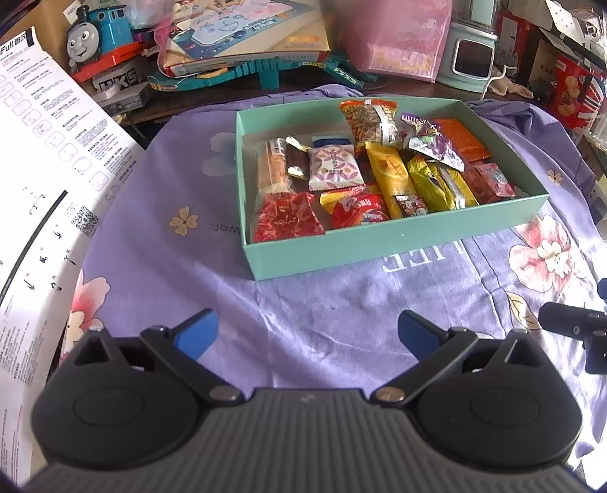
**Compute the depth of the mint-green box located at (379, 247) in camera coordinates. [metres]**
0.266

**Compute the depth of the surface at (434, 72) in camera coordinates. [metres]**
0.529

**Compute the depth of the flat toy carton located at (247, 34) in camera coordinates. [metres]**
0.416

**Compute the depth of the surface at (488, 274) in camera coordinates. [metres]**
0.266

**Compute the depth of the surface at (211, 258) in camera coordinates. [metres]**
0.283

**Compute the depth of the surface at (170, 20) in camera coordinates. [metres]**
0.395

